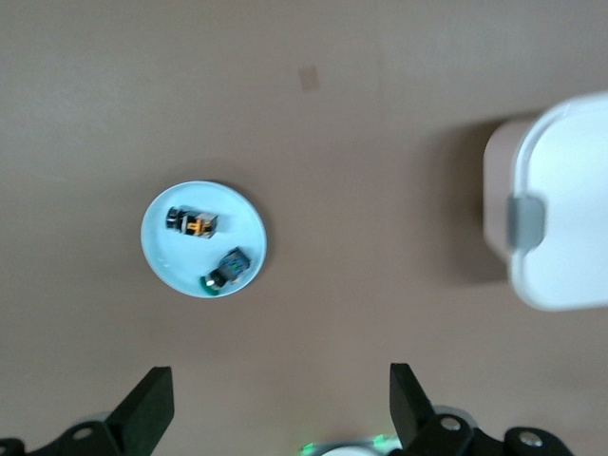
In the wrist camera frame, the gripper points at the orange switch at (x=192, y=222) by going up.
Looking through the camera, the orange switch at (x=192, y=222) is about 0.53 meters away.
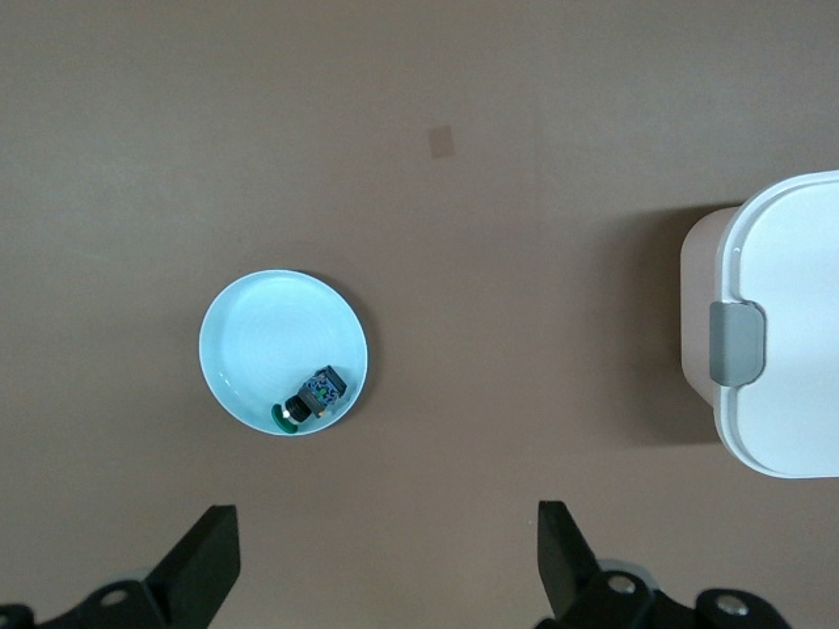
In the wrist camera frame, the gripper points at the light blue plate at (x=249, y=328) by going up.
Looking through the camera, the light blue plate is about 0.56 meters away.
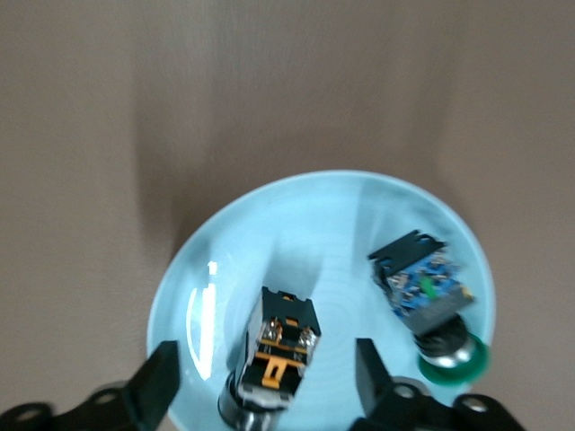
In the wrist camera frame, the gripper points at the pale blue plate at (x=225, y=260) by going up.
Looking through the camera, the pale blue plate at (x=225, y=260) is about 0.18 meters away.
